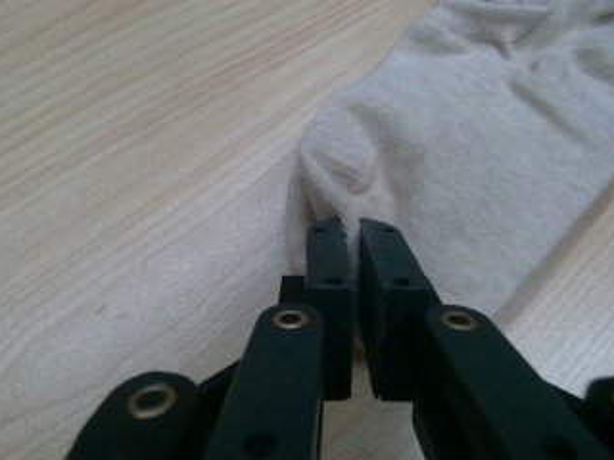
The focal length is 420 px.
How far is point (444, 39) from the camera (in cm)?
16.6
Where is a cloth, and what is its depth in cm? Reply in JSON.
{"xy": [469, 148], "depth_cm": 13.7}
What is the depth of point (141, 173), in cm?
13.8
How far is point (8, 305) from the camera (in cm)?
11.5
